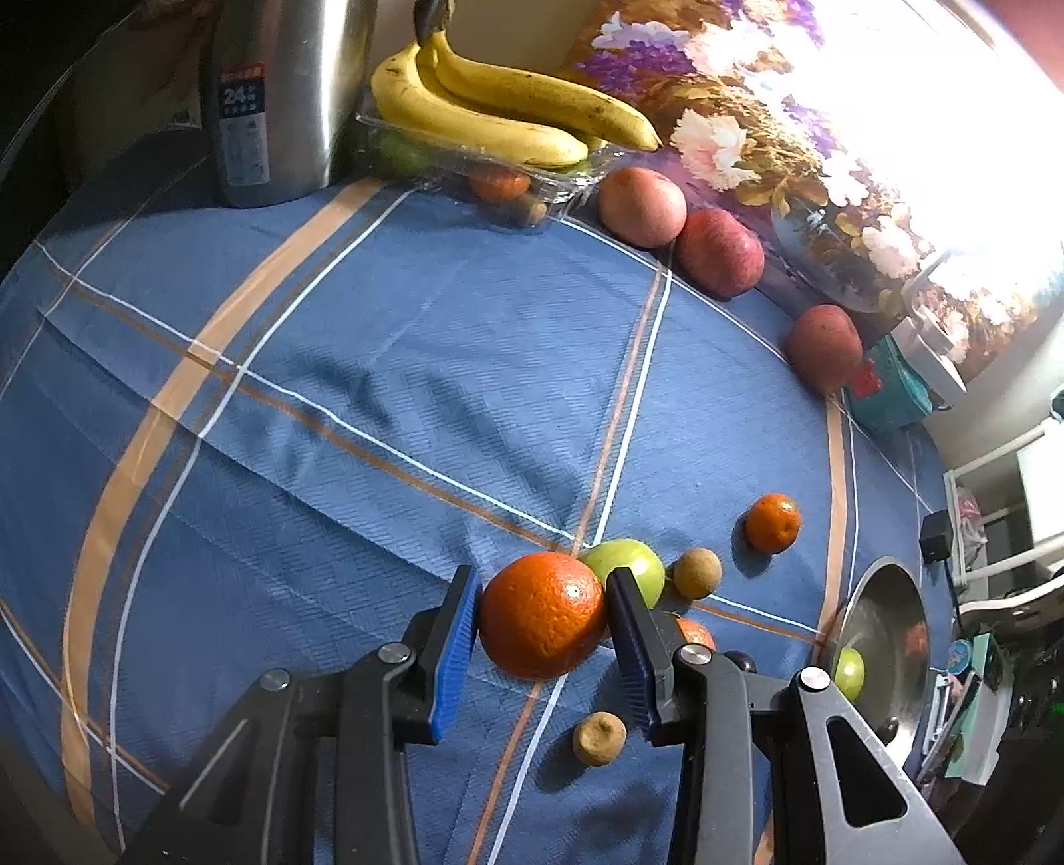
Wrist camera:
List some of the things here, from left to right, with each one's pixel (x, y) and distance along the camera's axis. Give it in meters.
1. green lime: [400, 157], 0.220 m
2. clear plastic container: [509, 195], 0.240 m
3. red apple: [642, 207], 0.256 m
4. red apple: [722, 258], 0.270 m
5. red apple: [823, 346], 0.277 m
6. green lime: [849, 672], 0.188 m

